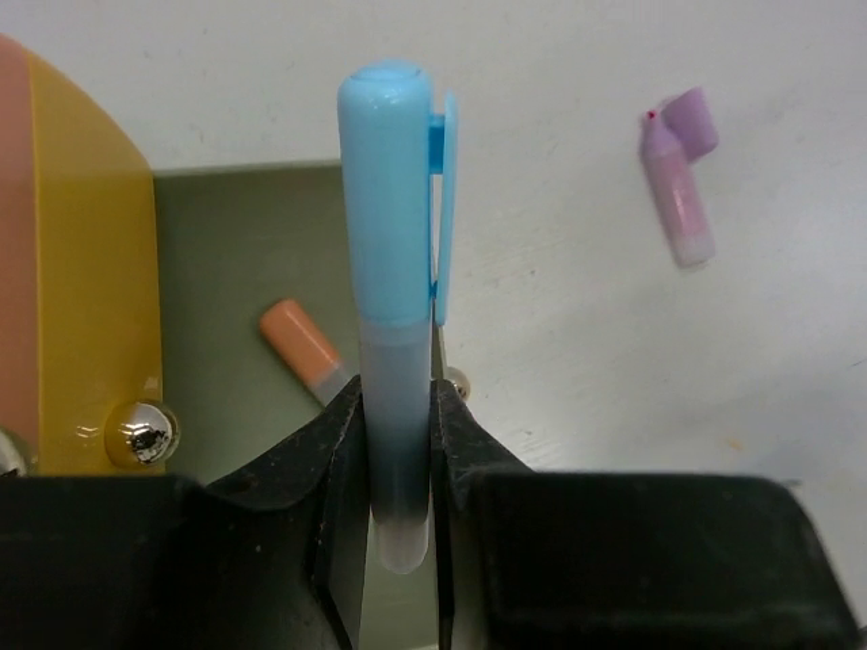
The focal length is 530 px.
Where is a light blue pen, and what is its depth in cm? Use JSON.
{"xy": [396, 142], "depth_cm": 8.2}
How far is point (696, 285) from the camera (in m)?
0.35
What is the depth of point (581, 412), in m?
0.33
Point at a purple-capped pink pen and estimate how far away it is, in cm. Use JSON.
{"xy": [667, 165], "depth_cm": 34.6}
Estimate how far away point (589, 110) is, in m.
0.35
